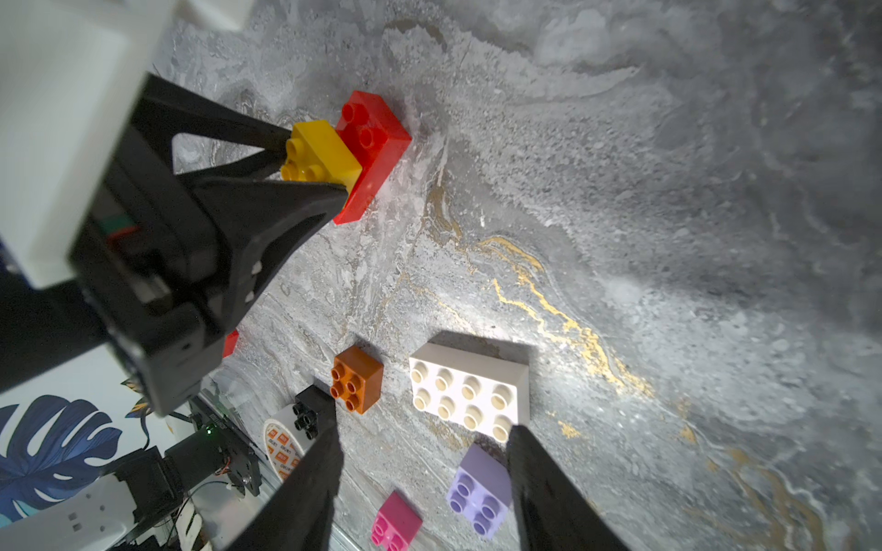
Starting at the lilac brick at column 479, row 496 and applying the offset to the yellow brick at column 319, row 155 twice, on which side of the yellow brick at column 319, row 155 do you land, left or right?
Left
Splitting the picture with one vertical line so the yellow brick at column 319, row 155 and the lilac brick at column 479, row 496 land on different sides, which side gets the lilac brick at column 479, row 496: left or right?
Right
